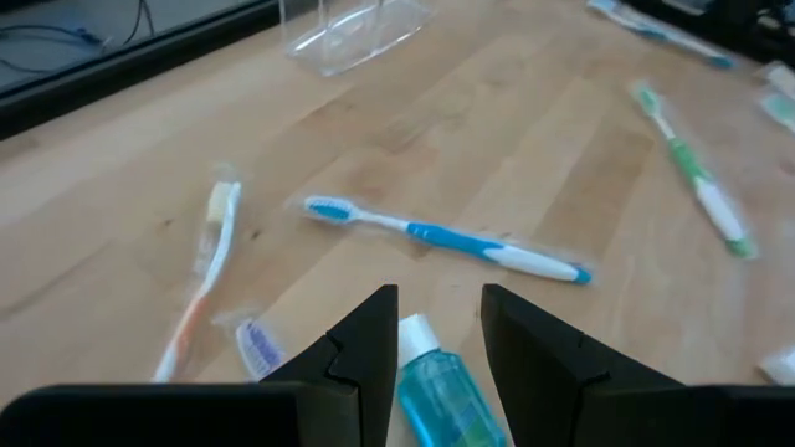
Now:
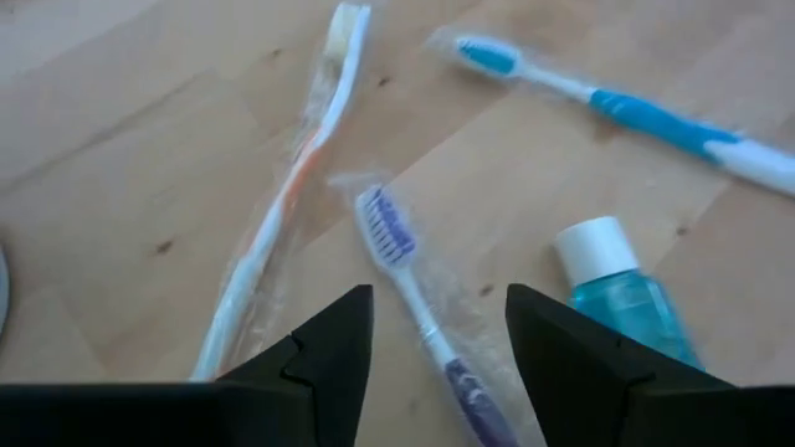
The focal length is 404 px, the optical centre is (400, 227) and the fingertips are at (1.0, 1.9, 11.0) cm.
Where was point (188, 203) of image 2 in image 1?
[94, 356]
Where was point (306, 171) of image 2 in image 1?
[195, 315]
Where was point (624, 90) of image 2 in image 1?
[430, 220]
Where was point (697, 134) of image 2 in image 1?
[478, 245]
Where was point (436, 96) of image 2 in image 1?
[295, 242]
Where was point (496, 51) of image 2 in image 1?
[334, 206]
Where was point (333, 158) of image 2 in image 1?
[218, 301]
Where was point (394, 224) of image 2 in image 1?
[264, 347]
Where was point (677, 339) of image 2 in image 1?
[474, 394]
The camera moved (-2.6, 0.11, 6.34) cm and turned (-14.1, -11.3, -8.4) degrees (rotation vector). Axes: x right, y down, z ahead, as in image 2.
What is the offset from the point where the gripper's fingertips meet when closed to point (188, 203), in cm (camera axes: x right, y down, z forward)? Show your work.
Same point in image 1: (94, 356)
Lens distortion: small, but the point shifts too little to triangulate reliably
Depth by eye ≈ 14.9 cm
Right of the camera = (x − centre x) × depth / focal length = (188 − 400) × 14.9 / 404 = -7.8 cm
Down from the camera = (y − centre y) × depth / focal length = (203 − 227) × 14.9 / 404 = -0.9 cm
Offset = (right, down, depth) − fingertips = (-7.8, -0.9, 14.9) − (1.0, 1.9, 11.0) = (-8.8, -2.8, 3.9) cm
If I closed now, would that point be between the fingertips? no
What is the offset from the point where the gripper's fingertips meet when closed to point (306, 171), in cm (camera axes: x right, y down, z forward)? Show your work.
Same point in image 1: (195, 315)
Lens distortion: small, but the point shifts too little to triangulate reliably
Depth by eye ≈ 15.4 cm
Right of the camera = (x − centre x) × depth / focal length = (306 − 400) × 15.4 / 404 = -3.6 cm
Down from the camera = (y − centre y) × depth / focal length = (171 − 227) × 15.4 / 404 = -2.1 cm
Offset = (right, down, depth) − fingertips = (-3.6, -2.1, 15.4) − (1.0, 1.9, 11.0) = (-4.6, -4.0, 4.4) cm
If I closed now, would that point be between the fingertips? no
